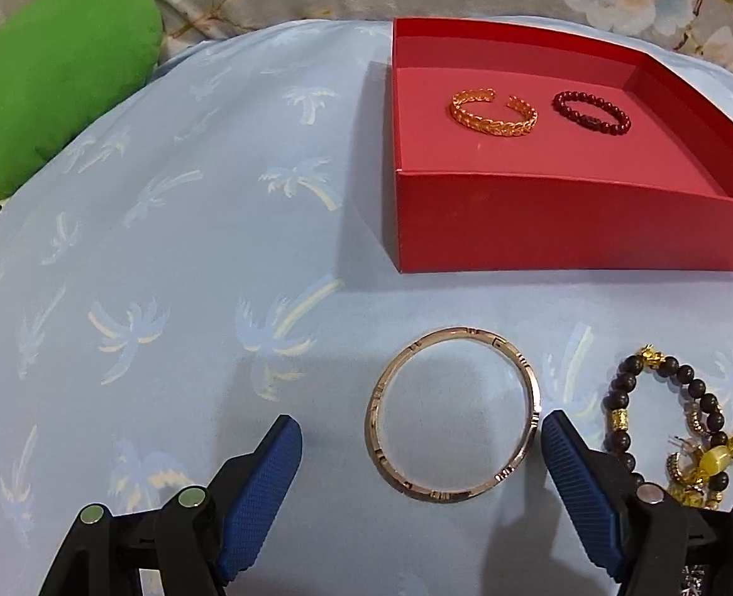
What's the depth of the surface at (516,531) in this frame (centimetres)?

9.5 centimetres

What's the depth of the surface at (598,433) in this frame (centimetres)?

10.9 centimetres

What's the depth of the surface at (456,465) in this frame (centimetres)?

11.0 centimetres

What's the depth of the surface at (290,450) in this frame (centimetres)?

10.6 centimetres

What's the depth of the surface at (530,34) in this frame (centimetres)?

25.1 centimetres

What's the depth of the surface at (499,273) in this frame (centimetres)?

14.9 centimetres

